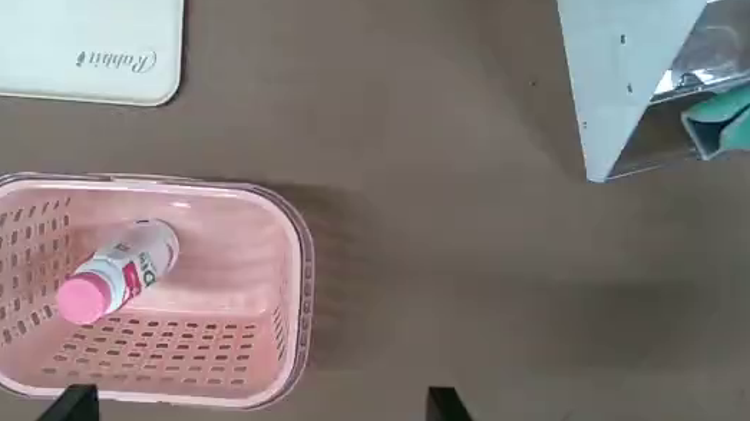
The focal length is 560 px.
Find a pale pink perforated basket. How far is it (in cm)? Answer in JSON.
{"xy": [215, 335], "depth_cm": 60.6}
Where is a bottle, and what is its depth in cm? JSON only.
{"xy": [129, 264], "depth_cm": 48.7}
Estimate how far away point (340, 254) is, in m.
0.638
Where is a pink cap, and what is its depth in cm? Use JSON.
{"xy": [85, 295], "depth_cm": 43.3}
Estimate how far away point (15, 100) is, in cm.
61.6
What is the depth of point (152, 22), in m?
0.597
